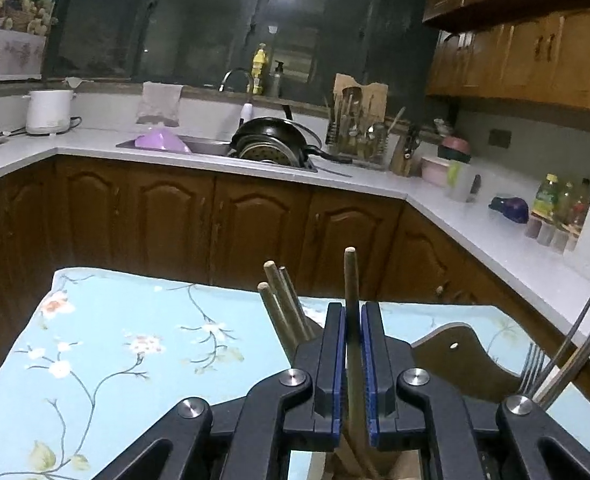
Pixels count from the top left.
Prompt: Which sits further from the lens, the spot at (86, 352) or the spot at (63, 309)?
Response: The spot at (63, 309)

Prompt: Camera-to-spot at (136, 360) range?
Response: 12.8in

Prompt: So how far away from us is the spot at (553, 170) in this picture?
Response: 43.6in

